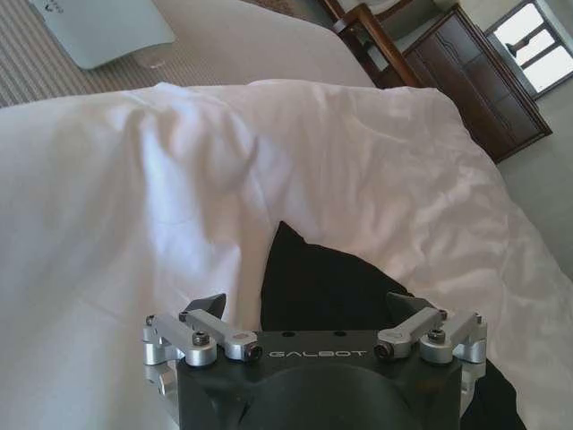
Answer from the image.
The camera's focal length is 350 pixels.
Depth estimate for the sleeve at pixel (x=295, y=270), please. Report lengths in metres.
0.310 metres
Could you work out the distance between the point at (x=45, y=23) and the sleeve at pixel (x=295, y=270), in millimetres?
466 millimetres
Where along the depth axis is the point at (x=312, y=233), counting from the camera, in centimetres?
34.9 centimetres
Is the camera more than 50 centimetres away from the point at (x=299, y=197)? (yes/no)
no
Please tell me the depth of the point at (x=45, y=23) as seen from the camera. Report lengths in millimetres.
458 millimetres
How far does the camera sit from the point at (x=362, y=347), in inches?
5.2 inches
